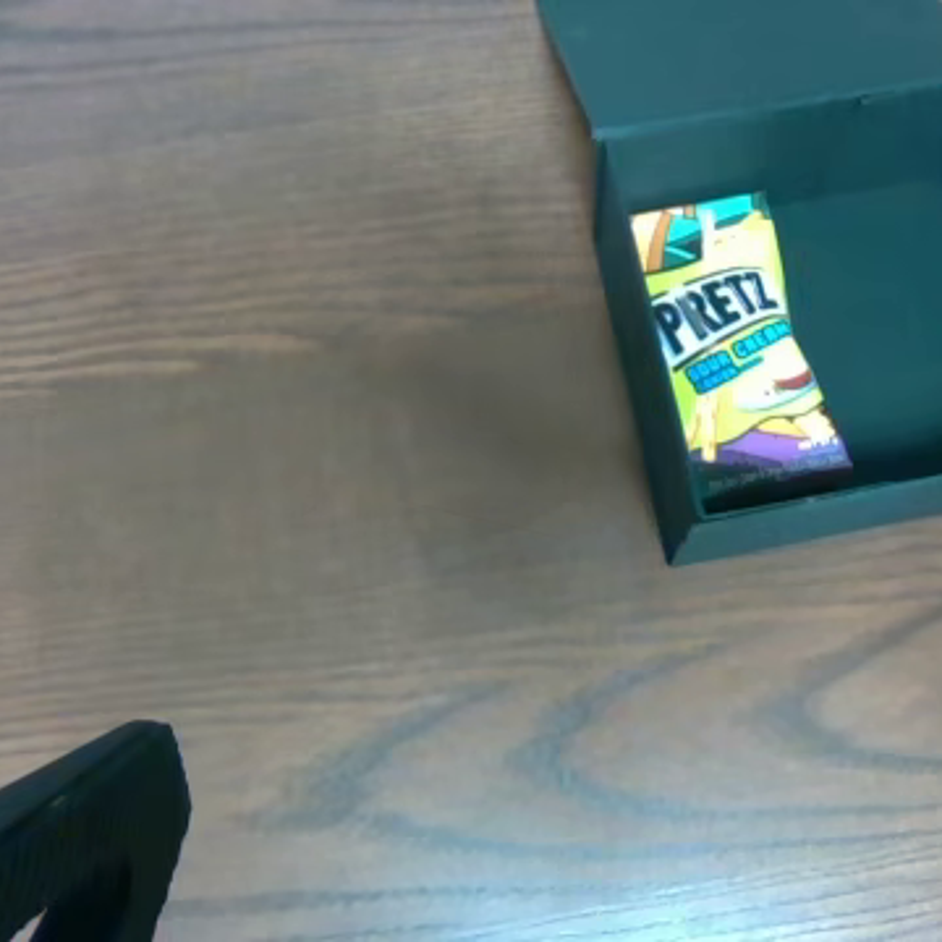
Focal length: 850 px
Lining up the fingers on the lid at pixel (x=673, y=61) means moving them 5 centimetres right and 7 centimetres up.
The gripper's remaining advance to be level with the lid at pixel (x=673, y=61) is 38 centimetres.
